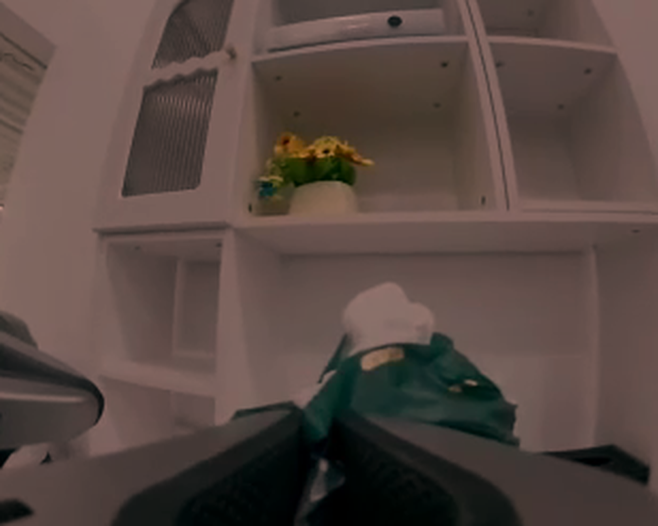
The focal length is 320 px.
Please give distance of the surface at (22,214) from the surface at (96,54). approx. 734 millimeters
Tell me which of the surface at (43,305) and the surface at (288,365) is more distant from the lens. the surface at (43,305)
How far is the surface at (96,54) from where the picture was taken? approx. 1023 millimeters
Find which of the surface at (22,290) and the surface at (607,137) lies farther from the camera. the surface at (22,290)
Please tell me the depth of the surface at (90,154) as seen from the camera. approx. 913 millimeters
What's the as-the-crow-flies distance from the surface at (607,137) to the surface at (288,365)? approx. 787 millimeters
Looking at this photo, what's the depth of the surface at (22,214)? approx. 969 millimeters
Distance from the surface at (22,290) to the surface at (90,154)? approx. 571 millimeters
